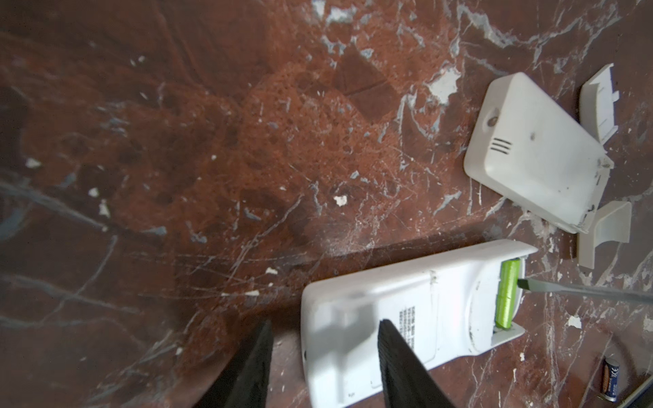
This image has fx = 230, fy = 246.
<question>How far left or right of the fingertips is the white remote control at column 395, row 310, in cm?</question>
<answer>right: 3.3 centimetres</answer>
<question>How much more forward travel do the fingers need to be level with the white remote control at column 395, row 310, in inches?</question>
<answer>0.4 inches</answer>
